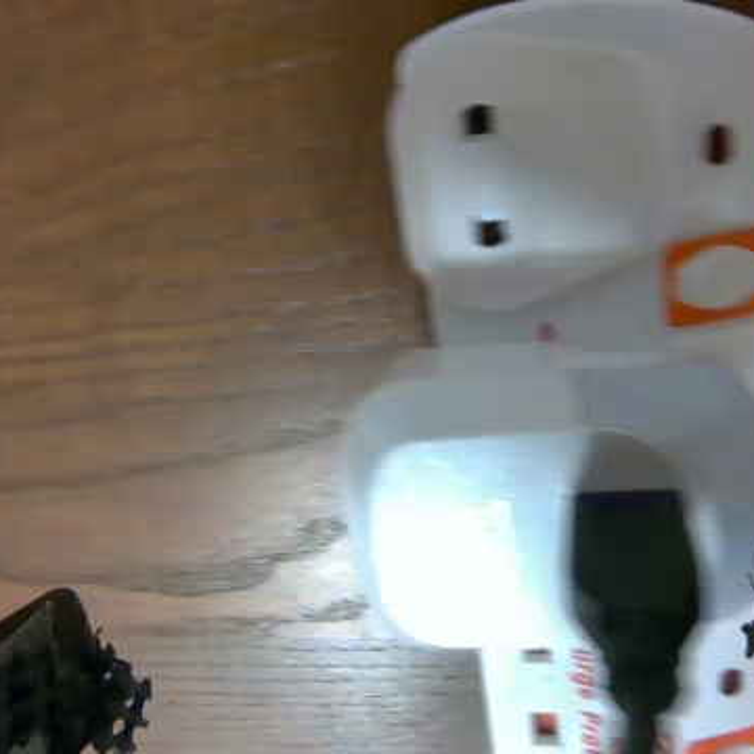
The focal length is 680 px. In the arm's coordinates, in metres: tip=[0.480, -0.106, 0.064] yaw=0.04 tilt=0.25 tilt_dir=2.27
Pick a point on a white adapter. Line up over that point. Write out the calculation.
White adapter: at (589, 139)
Going straight down, the gripper lands at: (428, 548)
Gap right in the picture ≈ 0.024 m
Gap up in the picture ≈ 0.068 m
Picture right, in the arm's axes = (cos(yaw), sin(yaw)) = (cos(0.04), sin(0.04)) = (0.999, 0.040)
Picture up, in the arm's axes = (-sin(yaw), cos(yaw)) = (-0.040, 0.999)
Move = gap right · picture right + gap up · picture up = 0.024 · (0.999, 0.040) + 0.068 · (-0.040, 0.999) = (0.021, 0.069) m
Goal = tip + move = (0.480, -0.106) + (0.021, 0.069) = (0.501, -0.037) m
Length of the move = √(0.021² + 0.069²) = 0.072 m
Lined up to begin with (within 0.02 m)? 0.072 ≥ 0.02, so no
